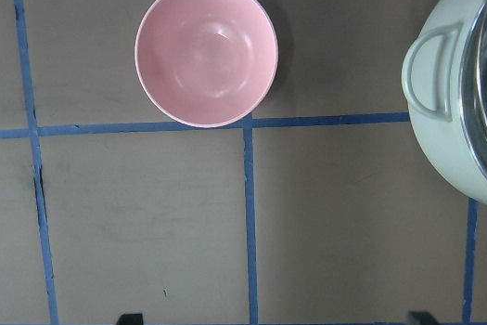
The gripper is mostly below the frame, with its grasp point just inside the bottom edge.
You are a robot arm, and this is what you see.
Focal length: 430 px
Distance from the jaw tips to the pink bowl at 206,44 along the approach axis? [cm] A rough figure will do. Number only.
30
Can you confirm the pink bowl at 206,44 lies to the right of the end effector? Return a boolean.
False
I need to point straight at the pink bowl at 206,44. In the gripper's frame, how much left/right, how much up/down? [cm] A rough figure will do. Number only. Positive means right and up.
[-5, 16]
